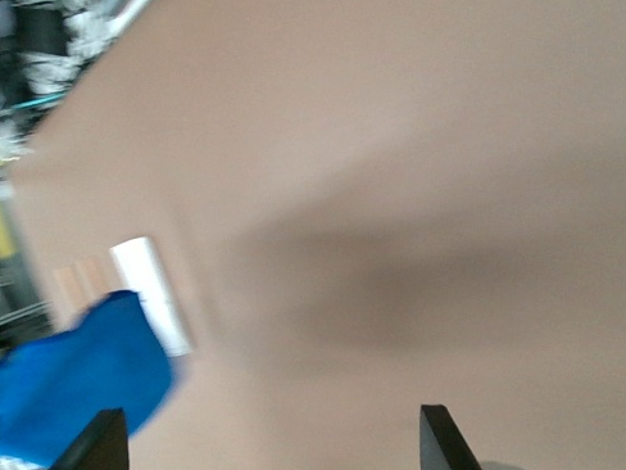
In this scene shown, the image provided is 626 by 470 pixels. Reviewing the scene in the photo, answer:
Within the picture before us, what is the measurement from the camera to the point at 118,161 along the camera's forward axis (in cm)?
91.5

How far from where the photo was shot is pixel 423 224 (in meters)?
0.551

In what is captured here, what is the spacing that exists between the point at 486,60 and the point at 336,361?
1.425 feet

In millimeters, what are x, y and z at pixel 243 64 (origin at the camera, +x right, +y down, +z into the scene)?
(-92, -224, 651)

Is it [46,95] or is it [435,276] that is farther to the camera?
[46,95]

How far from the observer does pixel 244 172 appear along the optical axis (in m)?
0.708

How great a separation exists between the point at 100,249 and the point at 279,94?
0.642 m

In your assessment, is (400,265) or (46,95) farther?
(46,95)

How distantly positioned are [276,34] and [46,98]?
637 mm

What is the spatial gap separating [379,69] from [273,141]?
0.183 metres

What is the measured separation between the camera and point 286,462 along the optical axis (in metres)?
0.843

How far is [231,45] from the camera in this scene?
653mm

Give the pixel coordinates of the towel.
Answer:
[75,387]

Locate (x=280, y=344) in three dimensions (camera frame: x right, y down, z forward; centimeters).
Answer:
(-5.1, 16.9, 76.7)

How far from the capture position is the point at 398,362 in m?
0.629

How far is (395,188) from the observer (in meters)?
0.560

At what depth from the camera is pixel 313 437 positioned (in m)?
0.779

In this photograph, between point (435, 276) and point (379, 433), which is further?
point (379, 433)
